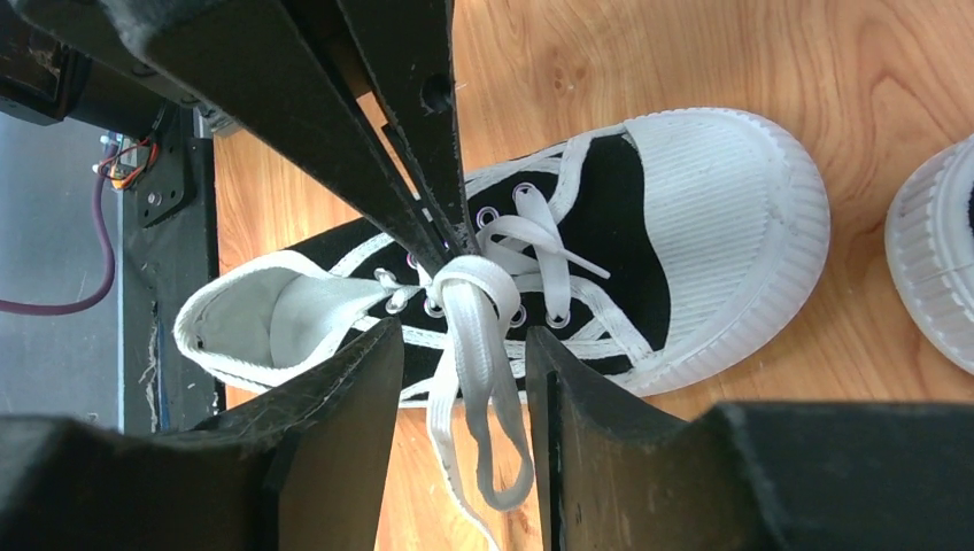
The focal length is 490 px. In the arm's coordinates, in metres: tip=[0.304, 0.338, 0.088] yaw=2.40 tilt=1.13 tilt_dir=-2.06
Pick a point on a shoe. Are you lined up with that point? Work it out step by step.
Shoe: pixel (932, 211)
Spot straight below the gripper: (551, 341)
Offset right in the image ≈ 0.119 m
Offset up in the image ≈ 0.026 m
Image right, in the arm's axes = (cos(yaw), sin(yaw)) = (cos(2.40), sin(2.40)) = (-0.737, 0.675)
Image up, in the arm's axes = (-sin(yaw), cos(yaw)) = (-0.675, -0.737)
Move = offset right × image right + offset up × image up = 0.119 × (-0.737, 0.675) + 0.026 × (-0.675, -0.737) = (-0.105, 0.061) m
Target = tip + move = (0.304, 0.338) + (-0.105, 0.061) = (0.199, 0.399) m
Distance to move = √((-0.105)² + 0.061²) = 0.121 m
Lined up (within 0.02 m)? 0.121 ≥ 0.02, so no
